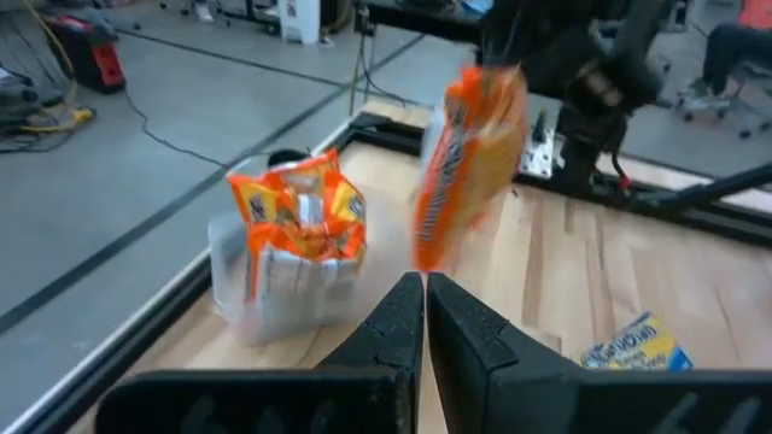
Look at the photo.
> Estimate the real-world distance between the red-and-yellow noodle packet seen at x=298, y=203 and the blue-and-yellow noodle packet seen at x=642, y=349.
344 millimetres
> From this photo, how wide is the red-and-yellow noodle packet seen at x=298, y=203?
102 millimetres
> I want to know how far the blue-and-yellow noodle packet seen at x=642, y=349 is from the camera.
352 millimetres
